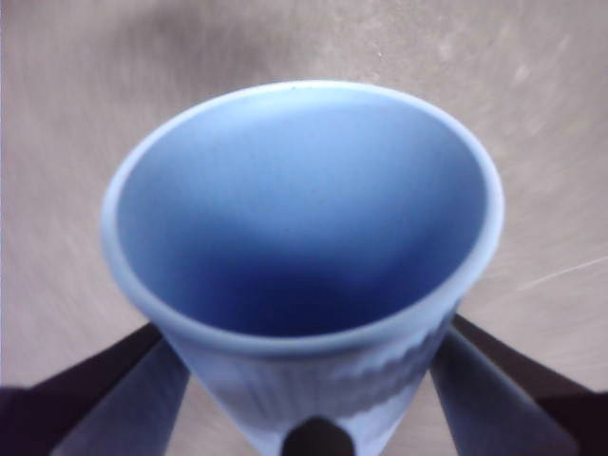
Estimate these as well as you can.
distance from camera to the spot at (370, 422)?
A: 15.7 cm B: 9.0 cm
B
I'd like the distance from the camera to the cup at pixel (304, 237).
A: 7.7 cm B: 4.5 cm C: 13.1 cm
C
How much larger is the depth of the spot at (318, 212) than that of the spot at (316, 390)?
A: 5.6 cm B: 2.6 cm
A
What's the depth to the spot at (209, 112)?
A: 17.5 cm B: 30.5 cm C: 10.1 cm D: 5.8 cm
C
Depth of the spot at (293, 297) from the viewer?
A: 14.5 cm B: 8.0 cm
A
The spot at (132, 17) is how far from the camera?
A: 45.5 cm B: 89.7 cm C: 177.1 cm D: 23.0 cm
D
